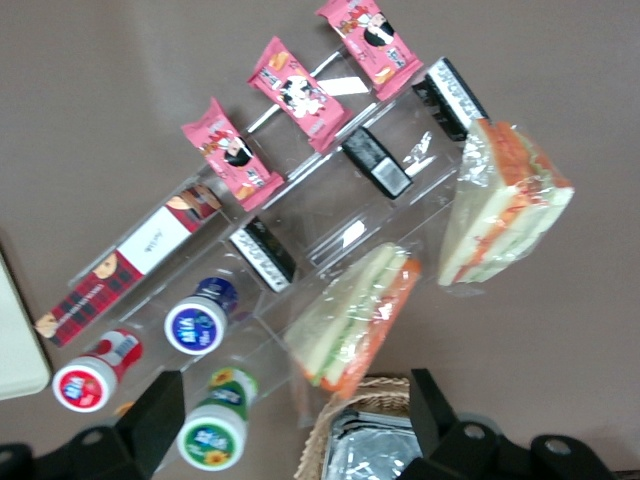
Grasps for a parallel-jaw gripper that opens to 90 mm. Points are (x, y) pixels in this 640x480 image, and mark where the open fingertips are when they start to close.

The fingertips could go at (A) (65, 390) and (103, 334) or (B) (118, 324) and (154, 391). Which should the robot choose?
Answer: A

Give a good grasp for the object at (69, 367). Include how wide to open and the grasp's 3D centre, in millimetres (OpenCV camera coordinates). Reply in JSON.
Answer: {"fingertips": [[70, 348], [125, 396]], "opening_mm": 78, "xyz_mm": [-245, 143, 414]}

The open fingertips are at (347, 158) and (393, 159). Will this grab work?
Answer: No

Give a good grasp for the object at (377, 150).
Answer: [[354, 181], [393, 143]]

